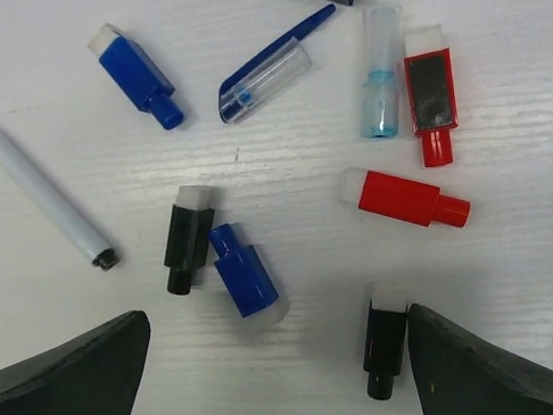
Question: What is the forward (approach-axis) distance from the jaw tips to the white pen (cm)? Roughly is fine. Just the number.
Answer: 7

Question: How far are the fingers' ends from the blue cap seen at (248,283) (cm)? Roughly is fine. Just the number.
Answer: 2

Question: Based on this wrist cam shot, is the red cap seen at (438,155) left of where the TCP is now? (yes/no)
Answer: No.

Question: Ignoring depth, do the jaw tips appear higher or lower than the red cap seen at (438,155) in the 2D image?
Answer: Lower.

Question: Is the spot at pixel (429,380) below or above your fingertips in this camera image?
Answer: Below.

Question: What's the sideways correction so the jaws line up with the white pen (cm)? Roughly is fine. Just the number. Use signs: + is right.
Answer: -11

